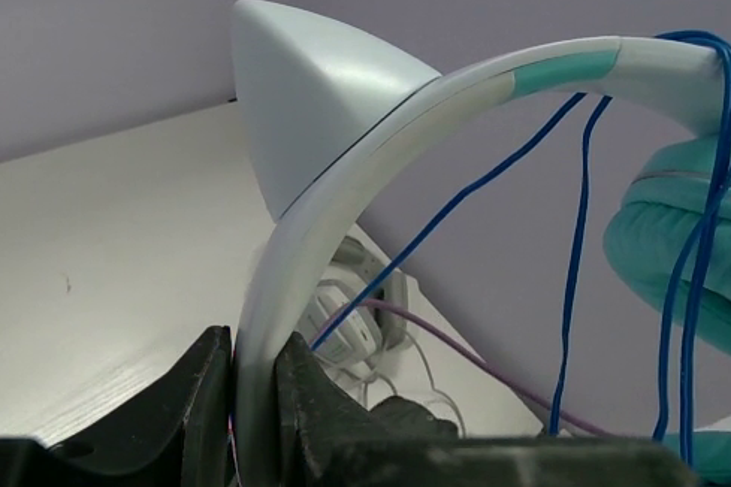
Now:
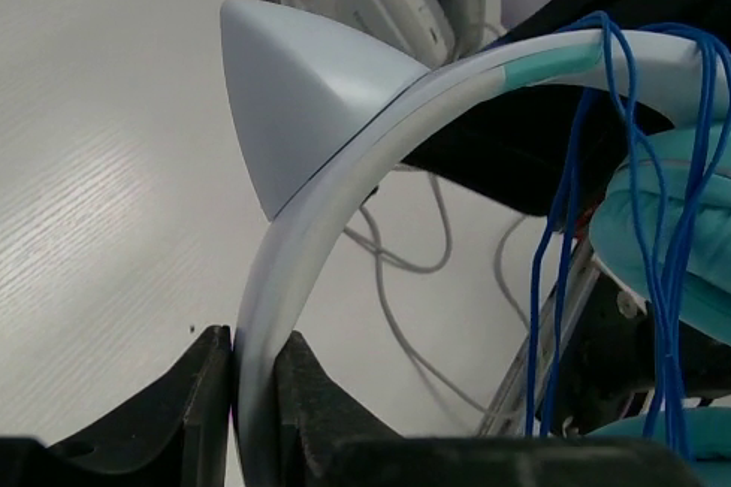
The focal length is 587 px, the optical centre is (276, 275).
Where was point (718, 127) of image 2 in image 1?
moved
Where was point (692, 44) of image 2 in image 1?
moved
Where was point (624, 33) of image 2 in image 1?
moved
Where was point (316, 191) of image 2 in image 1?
moved
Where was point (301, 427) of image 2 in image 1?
on the gripper
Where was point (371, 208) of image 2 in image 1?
hidden
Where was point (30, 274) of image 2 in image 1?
out of view
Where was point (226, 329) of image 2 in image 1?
on the gripper
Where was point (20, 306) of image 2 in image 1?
out of view
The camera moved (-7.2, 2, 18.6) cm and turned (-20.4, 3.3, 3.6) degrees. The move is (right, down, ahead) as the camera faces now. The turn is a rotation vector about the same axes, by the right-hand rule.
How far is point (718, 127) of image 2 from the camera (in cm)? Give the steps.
Match in image 1: it moved, so can't triangulate
Depth ≈ 12.7 cm
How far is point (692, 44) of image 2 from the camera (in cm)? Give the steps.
Match in image 1: it moved, so can't triangulate
Depth ≈ 12.4 cm
